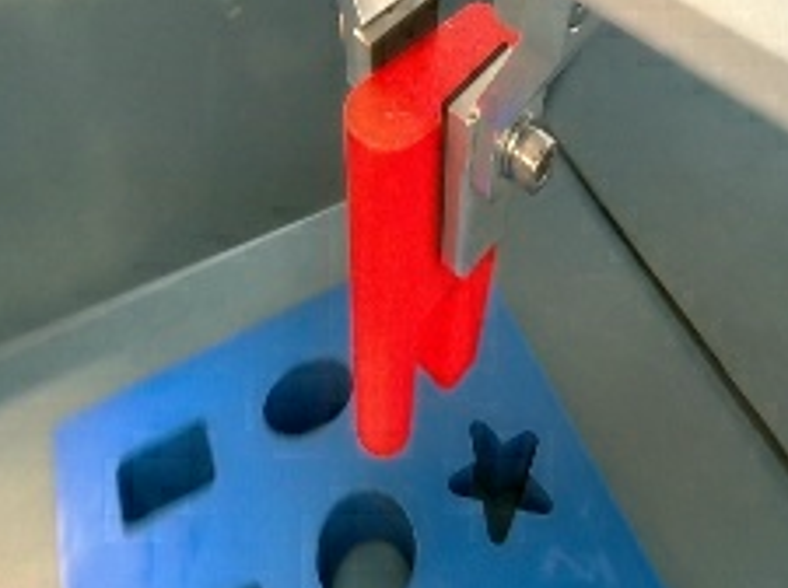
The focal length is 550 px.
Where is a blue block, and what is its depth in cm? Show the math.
Location: (204, 544)
Opposite edges: (61, 526), (625, 526)
Size in the image = 625 - 61 = 564 px
Real size ≈ 25.0 cm
Depth = focal length · real size / size in the image = 550 · 25.0 / 564 = 24.4 cm
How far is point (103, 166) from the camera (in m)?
0.329
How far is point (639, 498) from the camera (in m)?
0.296
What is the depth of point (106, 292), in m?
0.361
